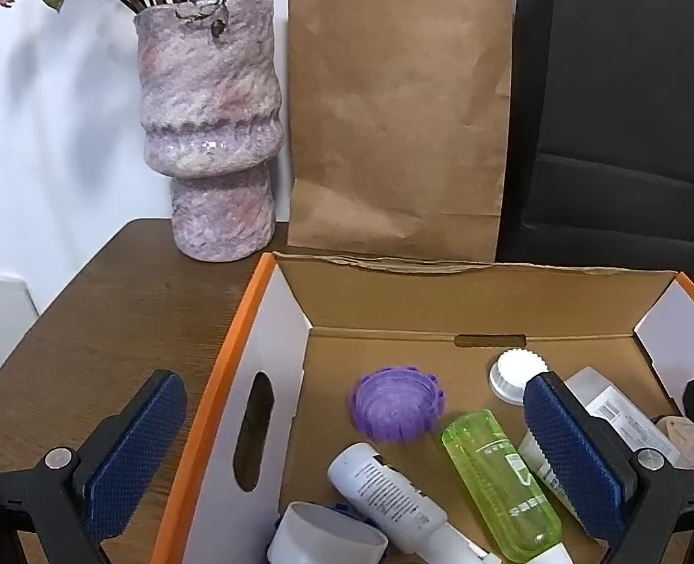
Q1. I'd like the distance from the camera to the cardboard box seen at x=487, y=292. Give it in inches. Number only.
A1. 10.4

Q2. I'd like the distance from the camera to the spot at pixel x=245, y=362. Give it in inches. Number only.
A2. 7.5

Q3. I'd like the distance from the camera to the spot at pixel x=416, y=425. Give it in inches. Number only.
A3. 8.3

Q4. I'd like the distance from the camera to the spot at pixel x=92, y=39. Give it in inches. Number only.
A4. 13.4

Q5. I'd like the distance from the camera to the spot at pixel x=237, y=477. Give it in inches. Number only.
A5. 6.2

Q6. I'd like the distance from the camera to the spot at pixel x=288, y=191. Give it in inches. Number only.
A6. 16.1

